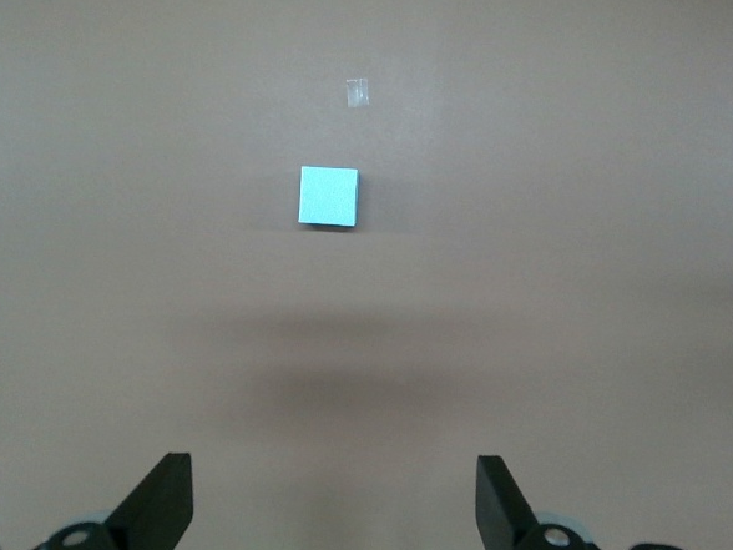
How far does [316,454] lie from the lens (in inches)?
24.80

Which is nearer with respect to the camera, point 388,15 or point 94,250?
point 388,15

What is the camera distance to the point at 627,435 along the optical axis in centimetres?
62.4

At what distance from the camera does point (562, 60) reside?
1.804 feet

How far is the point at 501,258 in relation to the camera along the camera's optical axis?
58.7 centimetres

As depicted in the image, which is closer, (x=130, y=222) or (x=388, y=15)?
(x=388, y=15)

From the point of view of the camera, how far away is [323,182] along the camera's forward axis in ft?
1.717

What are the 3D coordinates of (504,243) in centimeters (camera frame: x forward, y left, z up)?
(58.4, -16.6, 3.8)

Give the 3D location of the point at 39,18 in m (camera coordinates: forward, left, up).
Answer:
(0.544, 0.368, 0.289)

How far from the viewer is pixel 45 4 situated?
541 millimetres

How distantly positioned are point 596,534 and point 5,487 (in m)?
0.800

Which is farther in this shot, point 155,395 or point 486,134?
point 155,395

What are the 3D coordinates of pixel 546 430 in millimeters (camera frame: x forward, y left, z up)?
(624, -235, -203)

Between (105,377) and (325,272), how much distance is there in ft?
1.036

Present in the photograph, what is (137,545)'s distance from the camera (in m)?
0.115

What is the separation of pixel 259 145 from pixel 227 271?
15.6 cm

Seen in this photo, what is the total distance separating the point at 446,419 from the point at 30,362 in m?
0.539

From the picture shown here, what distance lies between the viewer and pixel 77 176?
572 mm

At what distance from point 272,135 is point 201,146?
0.278 feet

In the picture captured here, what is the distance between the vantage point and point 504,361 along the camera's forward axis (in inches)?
23.95

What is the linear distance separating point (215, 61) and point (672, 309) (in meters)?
0.626
